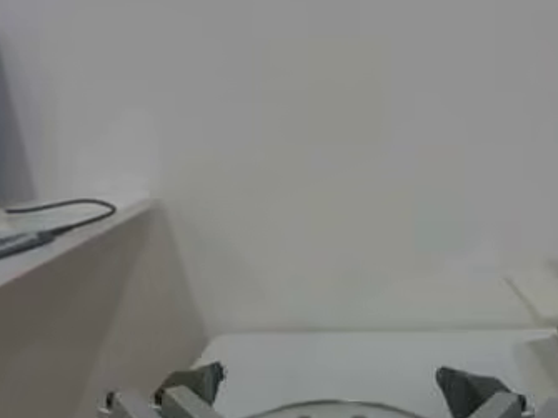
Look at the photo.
depth order the spot at (2, 385) vs the spot at (477, 69) - farther	the spot at (2, 385)
distant one of the spot at (363, 410), the spot at (293, 320)	the spot at (293, 320)
range the spot at (363, 410) to the spot at (293, 320)	226 millimetres
the spot at (477, 69) to the spot at (2, 385) dist	839 millimetres
straight-line distance the spot at (455, 49) to the spot at (219, 179)	334 millimetres
range to the spot at (219, 179)	732 millimetres
the spot at (455, 49) depth from viewpoint	642 millimetres
the spot at (145, 32) camera depth	721 millimetres
